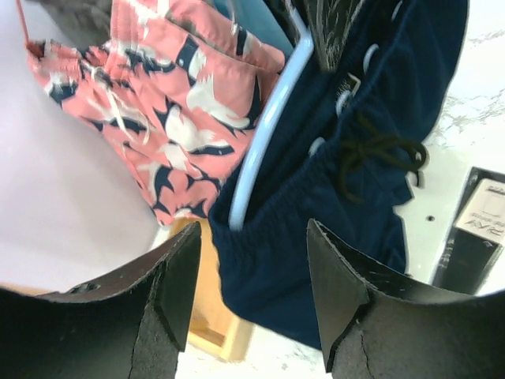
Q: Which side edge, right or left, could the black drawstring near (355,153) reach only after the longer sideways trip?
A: left
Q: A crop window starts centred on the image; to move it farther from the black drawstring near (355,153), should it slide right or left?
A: left
